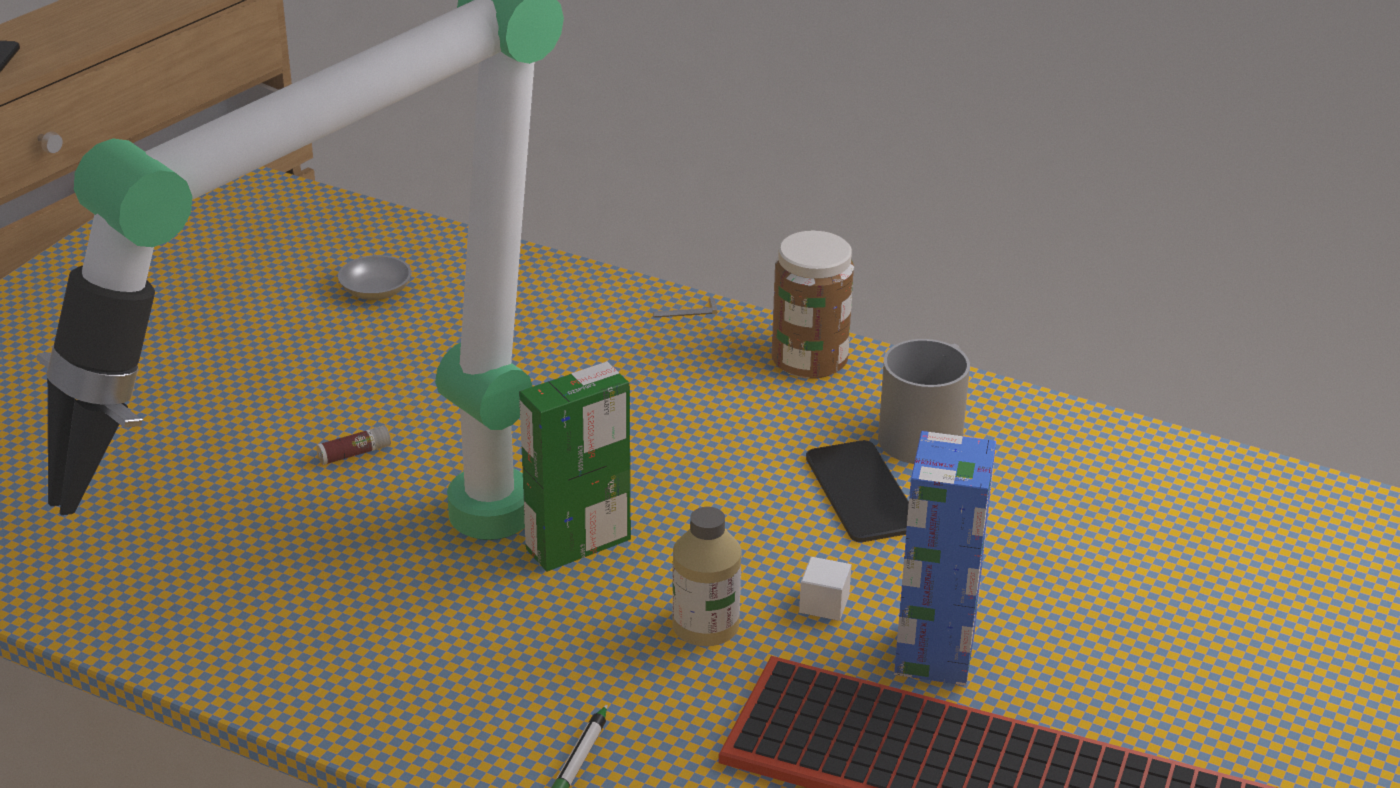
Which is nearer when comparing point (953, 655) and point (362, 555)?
point (953, 655)

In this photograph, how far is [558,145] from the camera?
13.143 ft

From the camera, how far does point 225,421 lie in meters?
2.153

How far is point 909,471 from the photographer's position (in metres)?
2.098

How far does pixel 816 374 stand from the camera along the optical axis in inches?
87.35

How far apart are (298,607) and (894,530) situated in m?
0.552

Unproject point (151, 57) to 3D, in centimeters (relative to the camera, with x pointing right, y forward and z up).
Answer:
(-72.6, 284.0, 44.6)

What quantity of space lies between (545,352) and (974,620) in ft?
2.071

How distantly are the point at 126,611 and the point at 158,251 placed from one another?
631 millimetres

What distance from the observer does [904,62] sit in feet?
14.155

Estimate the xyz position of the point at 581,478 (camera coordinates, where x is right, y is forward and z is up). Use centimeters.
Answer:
(-10.7, 192.8, -7.6)

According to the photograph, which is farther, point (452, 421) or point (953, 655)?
point (452, 421)

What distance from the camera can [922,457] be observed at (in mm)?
1757

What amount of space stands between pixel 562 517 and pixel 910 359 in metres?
0.412

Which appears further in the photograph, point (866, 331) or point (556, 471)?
point (866, 331)

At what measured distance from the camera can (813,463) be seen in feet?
6.866

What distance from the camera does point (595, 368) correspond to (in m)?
1.918
